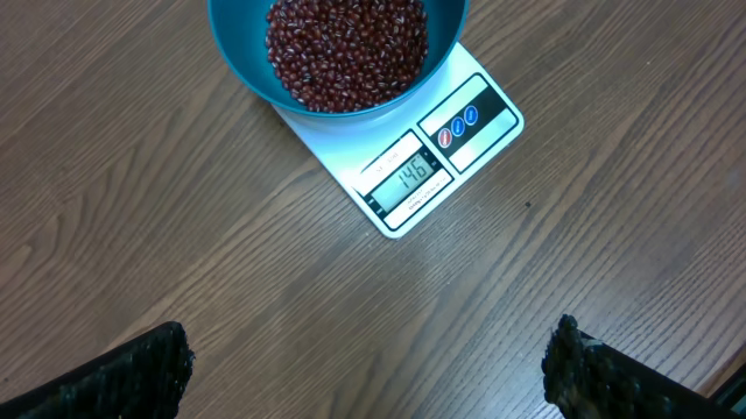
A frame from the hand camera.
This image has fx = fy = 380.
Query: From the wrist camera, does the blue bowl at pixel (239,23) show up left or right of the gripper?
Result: left
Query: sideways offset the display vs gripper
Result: 32 millimetres right
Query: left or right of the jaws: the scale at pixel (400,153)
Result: right
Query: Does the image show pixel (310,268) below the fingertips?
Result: no
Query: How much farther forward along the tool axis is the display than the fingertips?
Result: about 225 millimetres
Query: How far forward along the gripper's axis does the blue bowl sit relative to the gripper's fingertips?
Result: about 228 millimetres
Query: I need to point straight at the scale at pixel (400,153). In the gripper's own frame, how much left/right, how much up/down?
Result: 22 millimetres right, 23 millimetres down
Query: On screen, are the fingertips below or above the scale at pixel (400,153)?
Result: below
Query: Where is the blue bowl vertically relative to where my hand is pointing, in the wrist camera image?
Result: 74 millimetres up
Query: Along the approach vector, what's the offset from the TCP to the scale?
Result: about 231 millimetres
